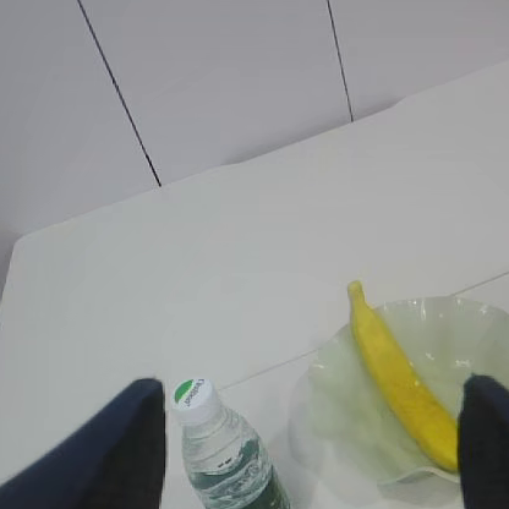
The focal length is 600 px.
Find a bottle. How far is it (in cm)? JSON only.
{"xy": [229, 468], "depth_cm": 42.4}
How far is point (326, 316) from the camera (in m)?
0.72
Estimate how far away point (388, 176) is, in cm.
95.3
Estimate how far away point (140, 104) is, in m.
1.04
